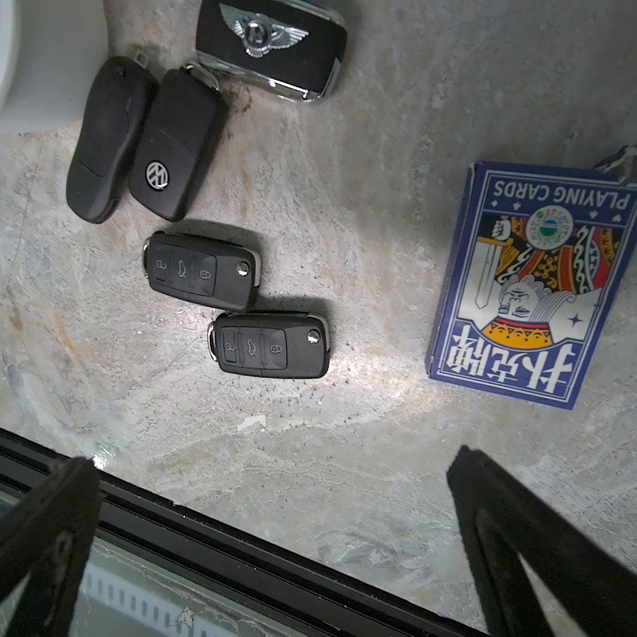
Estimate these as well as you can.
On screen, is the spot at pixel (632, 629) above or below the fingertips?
Below.
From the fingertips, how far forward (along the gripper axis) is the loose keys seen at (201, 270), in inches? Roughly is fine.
5 in.
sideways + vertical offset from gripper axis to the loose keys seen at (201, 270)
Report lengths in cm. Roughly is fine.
4 cm to the left, 2 cm up.
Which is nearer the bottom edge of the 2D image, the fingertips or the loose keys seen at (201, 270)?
The fingertips.
